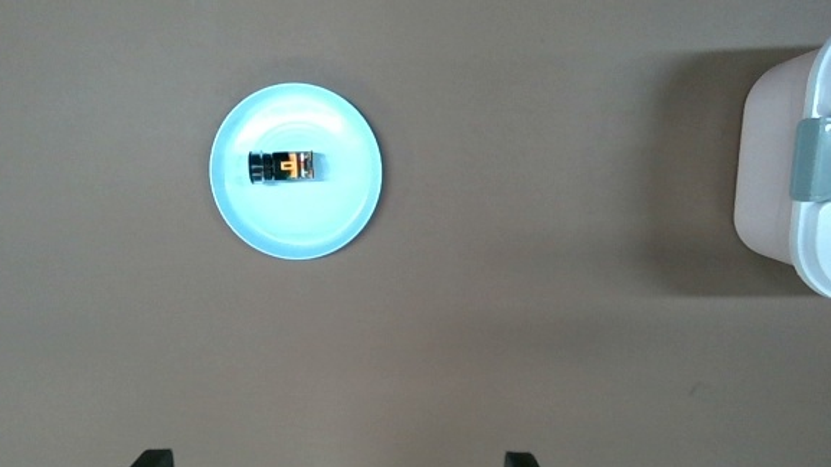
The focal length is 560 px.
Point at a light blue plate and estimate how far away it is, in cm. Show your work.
Location: (298, 221)
Opposite edges: (295, 84), (295, 258)
Size in pixels = 258 − 84 = 174 px
Real size ≈ 18.5 cm
Distance = focal length × real size / size in pixels = 560 × 18.5 / 174 = 59.5 cm
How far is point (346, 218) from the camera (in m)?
0.61
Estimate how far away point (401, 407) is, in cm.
65.6
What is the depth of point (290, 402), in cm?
66.3
